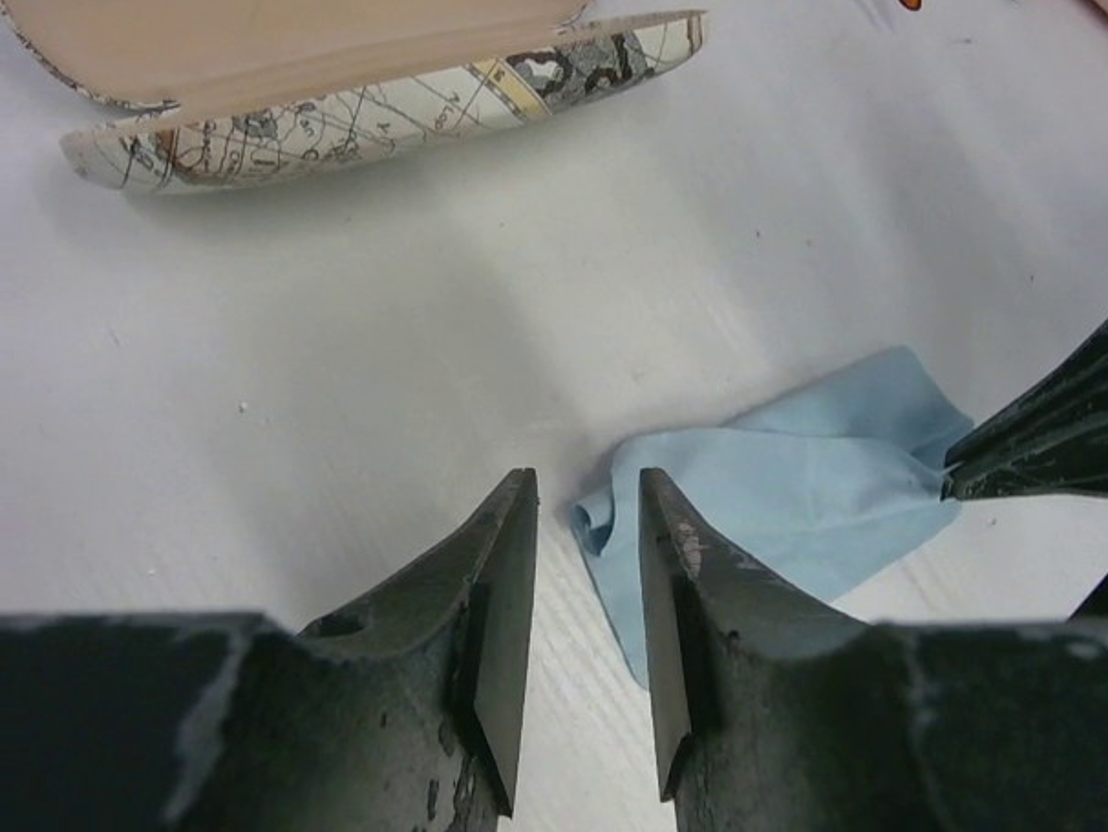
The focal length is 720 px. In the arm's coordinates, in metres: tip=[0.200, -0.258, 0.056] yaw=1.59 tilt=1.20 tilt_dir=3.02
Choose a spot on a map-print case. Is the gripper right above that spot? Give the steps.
Map-print case: at (253, 68)
Going straight down, the gripper lands at: (527, 510)
Error right in the picture ~ -0.079 m
Error up in the picture ~ 0.110 m
Picture right, in the arm's axes = (cos(yaw), sin(yaw)) = (cos(1.59), sin(1.59)) = (-0.019, 1.000)
Picture up, in the arm's axes = (-sin(yaw), cos(yaw)) = (-1.000, -0.019)
Move = error right * picture right + error up * picture up = -0.079 * (-0.019, 1.000) + 0.110 * (-1.000, -0.019) = (-0.108, -0.081) m
Target = tip + move = (0.200, -0.258) + (-0.108, -0.081) = (0.092, -0.339) m
Distance to move = sqrt((-0.108)**2 + (-0.081)**2) = 0.135 m
Lined up (within 0.02 m)? 0.135 >= 0.02, so no
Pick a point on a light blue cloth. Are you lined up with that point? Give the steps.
Light blue cloth: at (823, 480)
Going straight down, the gripper lands at: (527, 510)
Error right in the picture ~ 0.095 m
Error up in the picture ~ 0.012 m
Picture right, in the arm's axes = (cos(yaw), sin(yaw)) = (cos(1.59), sin(1.59)) = (-0.019, 1.000)
Picture up, in the arm's axes = (-sin(yaw), cos(yaw)) = (-1.000, -0.019)
Move = error right * picture right + error up * picture up = 0.095 * (-0.019, 1.000) + 0.012 * (-1.000, -0.019) = (-0.014, 0.095) m
Target = tip + move = (0.200, -0.258) + (-0.014, 0.095) = (0.186, -0.163) m
Distance to move = sqrt((-0.014)**2 + 0.095**2) = 0.096 m
Lined up (within 0.02 m)? 0.096 >= 0.02, so no
